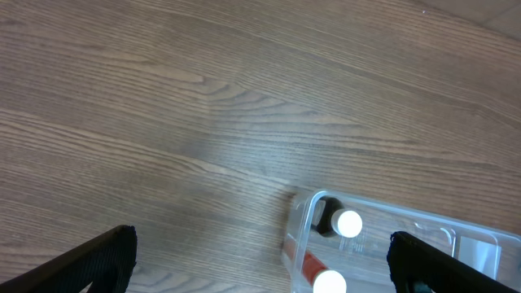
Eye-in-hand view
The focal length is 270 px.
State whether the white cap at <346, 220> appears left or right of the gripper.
Right.
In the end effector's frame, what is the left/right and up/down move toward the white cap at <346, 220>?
Right 9.6 centimeters, down 13.2 centimeters.
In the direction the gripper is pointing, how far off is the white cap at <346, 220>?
16.0 centimeters.
